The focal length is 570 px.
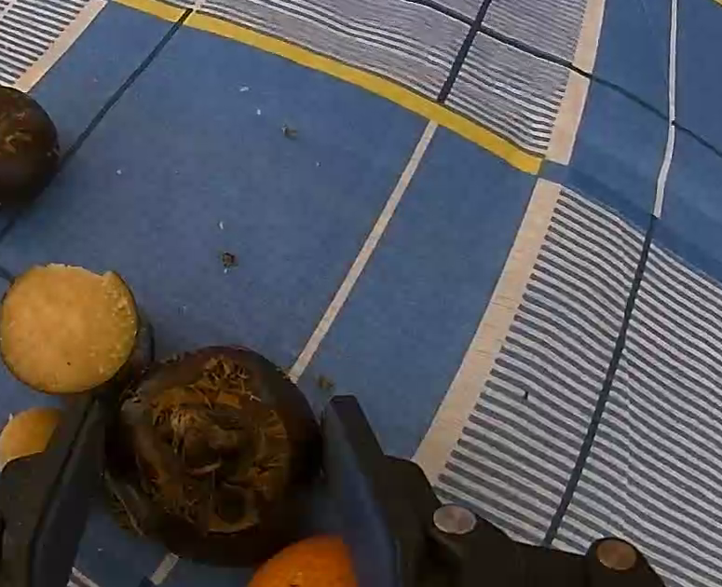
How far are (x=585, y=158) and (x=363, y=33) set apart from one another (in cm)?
8.4

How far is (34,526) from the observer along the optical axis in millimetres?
68

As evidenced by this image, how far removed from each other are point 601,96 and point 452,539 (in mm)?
160

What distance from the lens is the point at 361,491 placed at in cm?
9.1

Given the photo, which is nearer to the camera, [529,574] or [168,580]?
[529,574]

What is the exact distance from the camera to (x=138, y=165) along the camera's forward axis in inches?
6.16

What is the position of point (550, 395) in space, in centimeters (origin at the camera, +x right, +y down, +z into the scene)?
(5.0, 2.6, 14.3)

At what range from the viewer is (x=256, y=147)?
16.2cm

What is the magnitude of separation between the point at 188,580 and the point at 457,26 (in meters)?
0.189

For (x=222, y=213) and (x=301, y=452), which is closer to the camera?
(x=301, y=452)

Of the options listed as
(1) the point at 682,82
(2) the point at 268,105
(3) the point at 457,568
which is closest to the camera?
(3) the point at 457,568

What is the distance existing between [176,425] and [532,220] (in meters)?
0.111

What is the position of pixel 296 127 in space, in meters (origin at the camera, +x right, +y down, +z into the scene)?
(-0.018, -0.049, 0.165)

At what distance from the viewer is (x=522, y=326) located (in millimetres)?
149

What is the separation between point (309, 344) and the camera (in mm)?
143

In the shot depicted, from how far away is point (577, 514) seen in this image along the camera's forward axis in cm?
13.2

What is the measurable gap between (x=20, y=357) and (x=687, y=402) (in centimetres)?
17.5

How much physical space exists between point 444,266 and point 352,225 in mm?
27

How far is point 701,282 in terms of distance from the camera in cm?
15.9

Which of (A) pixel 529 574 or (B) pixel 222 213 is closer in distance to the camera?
(A) pixel 529 574

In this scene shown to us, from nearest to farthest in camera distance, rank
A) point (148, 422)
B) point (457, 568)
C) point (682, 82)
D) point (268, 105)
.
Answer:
point (457, 568), point (148, 422), point (268, 105), point (682, 82)

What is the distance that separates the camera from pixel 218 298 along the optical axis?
14.5 centimetres

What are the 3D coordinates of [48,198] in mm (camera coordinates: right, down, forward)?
(-92, -28, 150)
